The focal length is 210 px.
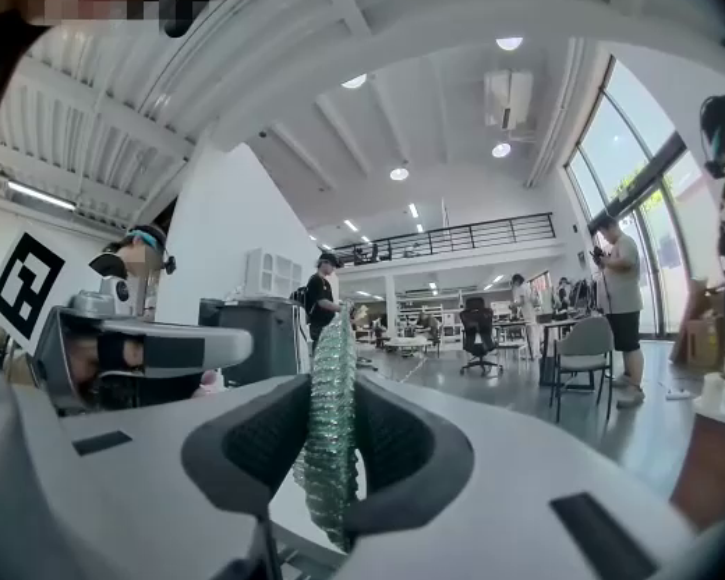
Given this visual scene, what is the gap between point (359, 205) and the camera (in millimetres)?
6667

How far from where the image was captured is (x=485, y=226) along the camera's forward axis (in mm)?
5644

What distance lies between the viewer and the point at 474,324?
292.0 cm

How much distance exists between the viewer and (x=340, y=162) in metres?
5.537

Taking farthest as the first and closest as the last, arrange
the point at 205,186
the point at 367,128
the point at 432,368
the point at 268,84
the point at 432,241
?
the point at 432,241, the point at 367,128, the point at 432,368, the point at 205,186, the point at 268,84

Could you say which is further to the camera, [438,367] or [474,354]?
[438,367]

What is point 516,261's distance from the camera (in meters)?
4.969

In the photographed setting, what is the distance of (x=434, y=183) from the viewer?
19.385 ft

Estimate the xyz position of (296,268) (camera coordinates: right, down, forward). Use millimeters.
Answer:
(-1018, -327, 3098)

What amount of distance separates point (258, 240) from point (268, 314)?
5.965ft

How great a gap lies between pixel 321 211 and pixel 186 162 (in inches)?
237.61

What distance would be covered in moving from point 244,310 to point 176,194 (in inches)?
68.24

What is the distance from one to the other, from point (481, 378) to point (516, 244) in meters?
4.071

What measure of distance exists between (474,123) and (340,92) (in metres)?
3.322

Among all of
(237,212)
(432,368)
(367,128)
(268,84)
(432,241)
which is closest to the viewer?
(268,84)

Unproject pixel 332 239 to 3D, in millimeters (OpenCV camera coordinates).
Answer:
(-1248, -2148, 8583)

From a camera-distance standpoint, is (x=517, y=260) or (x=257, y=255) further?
(x=517, y=260)

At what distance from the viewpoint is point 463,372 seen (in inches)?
118.17

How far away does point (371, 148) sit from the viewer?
5215 mm

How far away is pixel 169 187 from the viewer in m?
1.479

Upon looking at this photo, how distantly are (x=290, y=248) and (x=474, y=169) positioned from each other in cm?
592.0

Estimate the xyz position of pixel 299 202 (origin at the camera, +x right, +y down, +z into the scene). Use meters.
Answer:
(-2.219, -3.102, 6.811)
